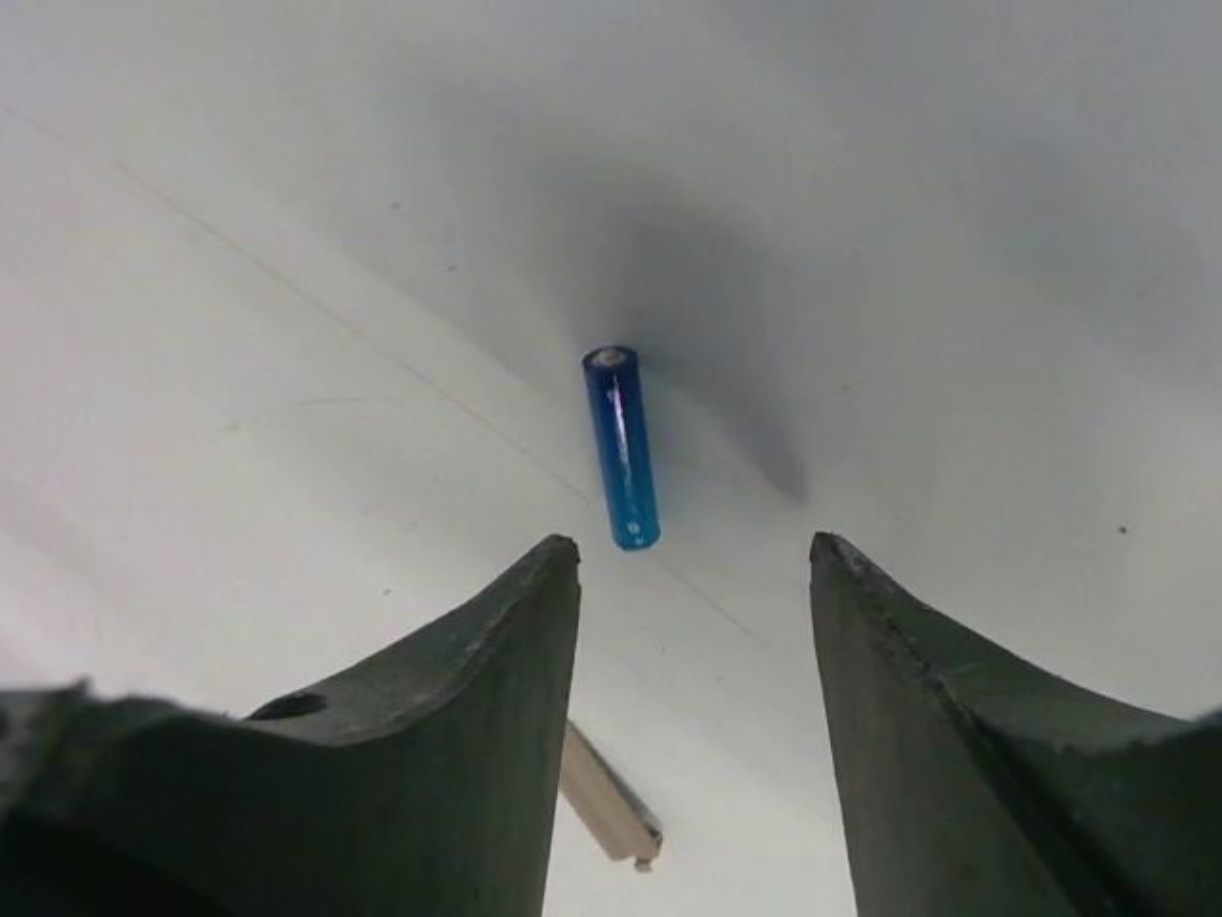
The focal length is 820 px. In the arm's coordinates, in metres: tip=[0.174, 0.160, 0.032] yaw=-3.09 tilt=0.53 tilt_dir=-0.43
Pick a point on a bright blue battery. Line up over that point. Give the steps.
Bright blue battery: pixel (611, 362)
Spot straight below the gripper: (743, 494)
Offset right in the image ≈ -0.025 m
Offset up in the image ≈ 0.027 m
Image right, in the arm's axes = (cos(yaw), sin(yaw)) = (cos(-3.09), sin(-3.09)) = (-0.999, -0.052)
Image up, in the arm's axes = (-sin(yaw), cos(yaw)) = (0.052, -0.999)
Move = offset right * image right + offset up * image up = -0.025 * (-0.999, -0.052) + 0.027 * (0.052, -0.999) = (0.026, -0.026) m
New position = tip + move = (0.174, 0.160) + (0.026, -0.026) = (0.200, 0.134) m
Length of the move = sqrt(0.026^2 + (-0.026)^2) = 0.037 m
Lined up before moving (within 0.02 m)? 0.037 >= 0.02, so no
